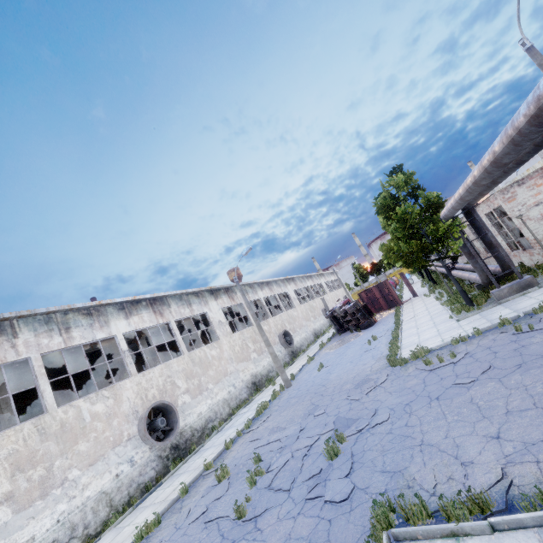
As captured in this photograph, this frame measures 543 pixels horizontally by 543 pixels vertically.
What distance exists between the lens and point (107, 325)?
15.8 metres

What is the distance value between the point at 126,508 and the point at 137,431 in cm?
309

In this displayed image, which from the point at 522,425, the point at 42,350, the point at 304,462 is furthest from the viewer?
the point at 42,350

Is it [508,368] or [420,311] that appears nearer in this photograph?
[508,368]

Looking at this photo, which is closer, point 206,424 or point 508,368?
point 508,368

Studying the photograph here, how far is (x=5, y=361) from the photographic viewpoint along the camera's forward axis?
11.6 m

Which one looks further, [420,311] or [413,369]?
[420,311]

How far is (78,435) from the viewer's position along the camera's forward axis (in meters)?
12.2

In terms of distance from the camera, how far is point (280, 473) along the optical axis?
850 cm

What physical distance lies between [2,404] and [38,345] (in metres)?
3.39

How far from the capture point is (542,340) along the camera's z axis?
27.0 ft

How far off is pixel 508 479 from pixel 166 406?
617 inches

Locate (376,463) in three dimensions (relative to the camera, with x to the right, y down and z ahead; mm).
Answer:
(2579, 4713, 6703)

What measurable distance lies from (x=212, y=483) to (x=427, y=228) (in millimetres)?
17544

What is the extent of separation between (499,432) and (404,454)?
206 cm

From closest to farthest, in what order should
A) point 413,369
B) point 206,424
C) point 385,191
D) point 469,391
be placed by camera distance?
point 469,391 → point 413,369 → point 385,191 → point 206,424

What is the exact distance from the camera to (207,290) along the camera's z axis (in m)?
24.7

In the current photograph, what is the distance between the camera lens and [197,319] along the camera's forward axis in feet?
86.1

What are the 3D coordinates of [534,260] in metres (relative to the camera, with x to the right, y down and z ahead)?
(15.73, -0.63, 16.37)

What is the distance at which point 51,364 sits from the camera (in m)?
22.9

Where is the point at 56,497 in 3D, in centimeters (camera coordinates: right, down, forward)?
(-846, 888, 1069)

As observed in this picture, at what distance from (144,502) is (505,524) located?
13.9 meters

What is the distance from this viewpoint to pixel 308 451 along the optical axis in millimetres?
9005
